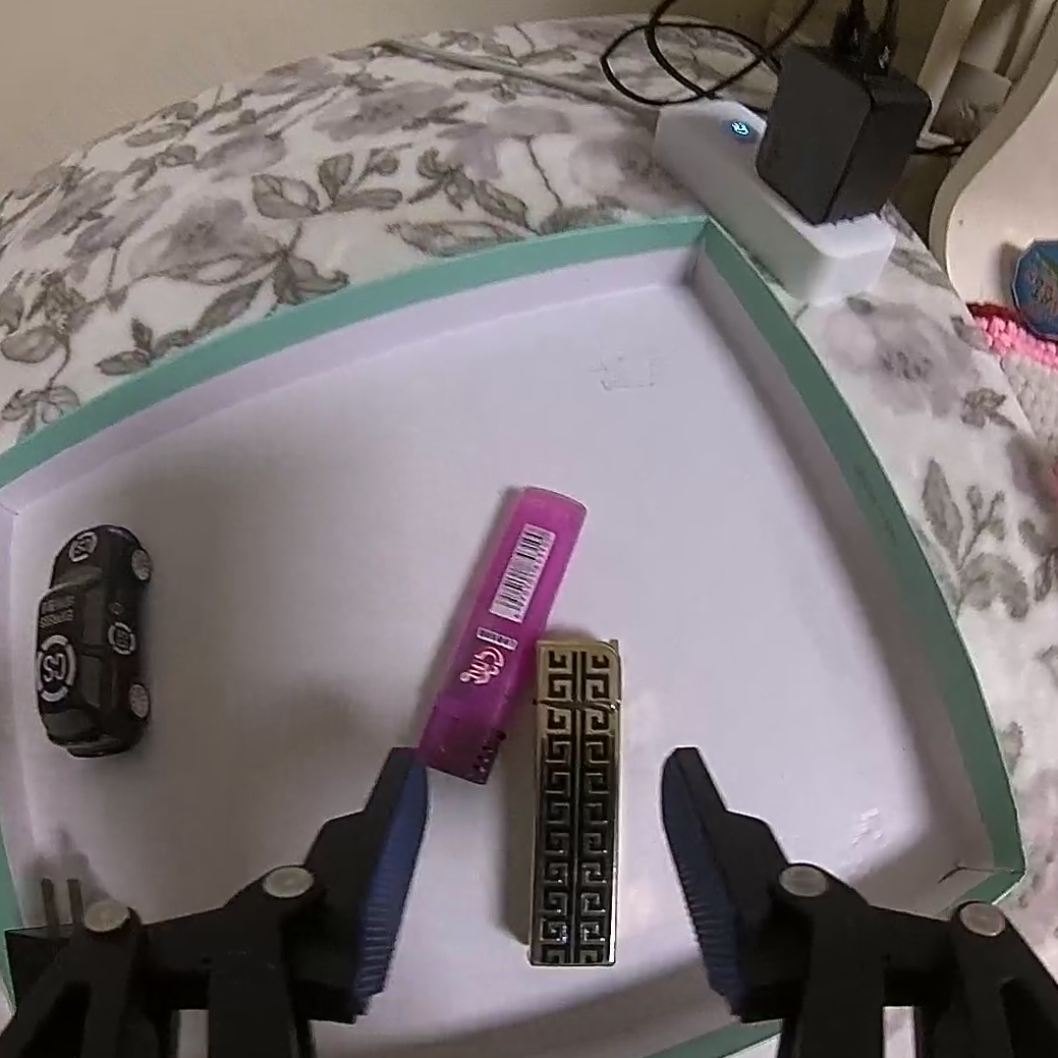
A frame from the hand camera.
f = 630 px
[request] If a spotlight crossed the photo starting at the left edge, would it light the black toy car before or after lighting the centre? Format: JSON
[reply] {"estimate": "before"}
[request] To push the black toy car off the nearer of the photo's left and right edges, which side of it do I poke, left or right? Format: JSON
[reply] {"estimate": "right"}
